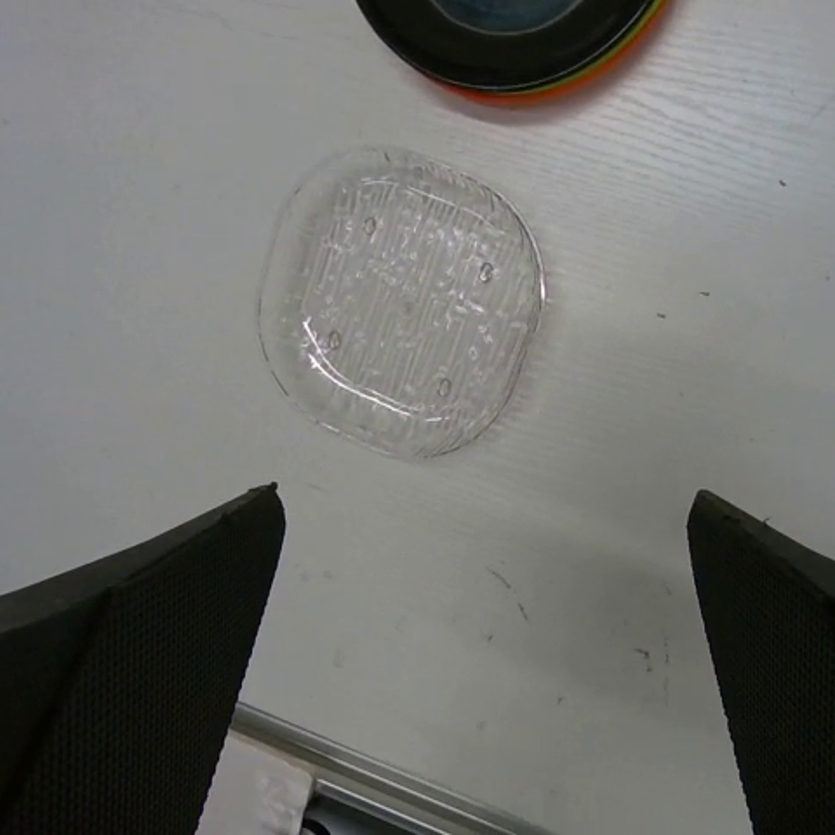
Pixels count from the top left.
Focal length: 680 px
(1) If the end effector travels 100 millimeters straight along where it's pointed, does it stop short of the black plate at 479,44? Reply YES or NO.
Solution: YES
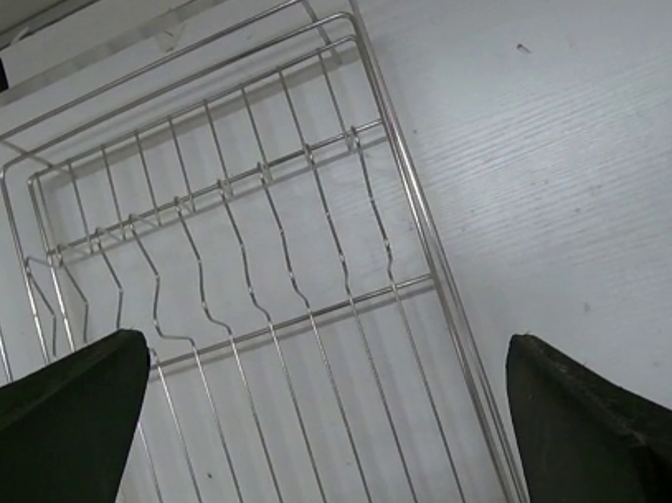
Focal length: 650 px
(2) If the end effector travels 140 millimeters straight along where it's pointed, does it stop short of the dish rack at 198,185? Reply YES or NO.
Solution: YES
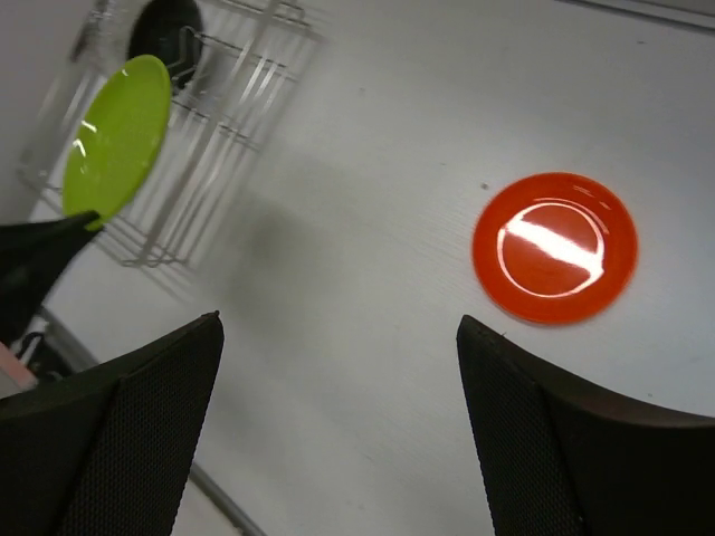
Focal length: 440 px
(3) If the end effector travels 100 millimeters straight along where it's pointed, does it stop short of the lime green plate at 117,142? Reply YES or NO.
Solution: YES
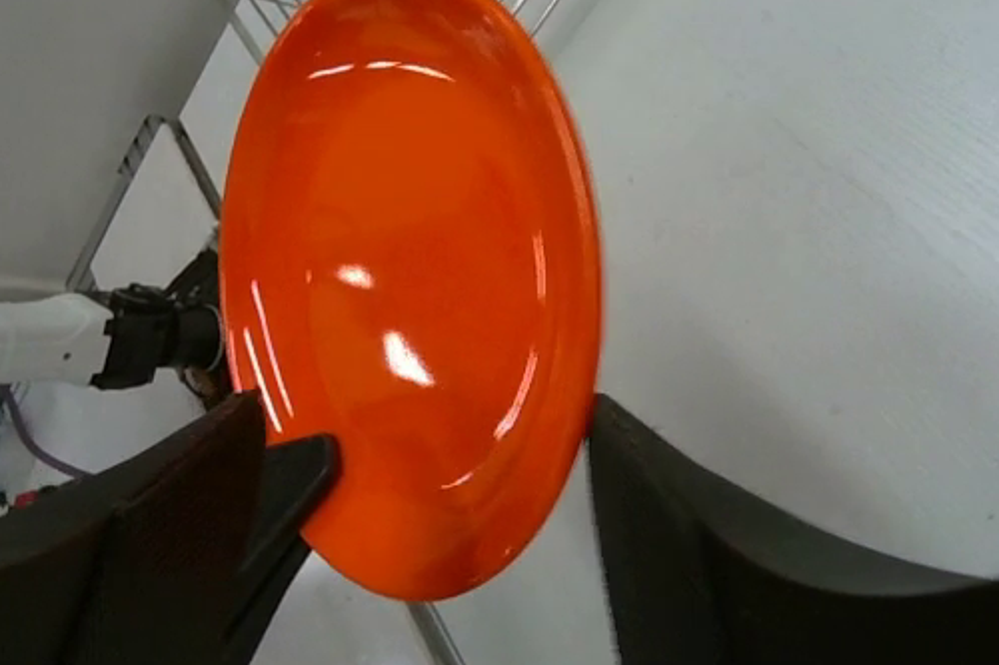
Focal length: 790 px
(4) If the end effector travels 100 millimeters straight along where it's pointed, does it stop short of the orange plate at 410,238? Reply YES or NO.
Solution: NO
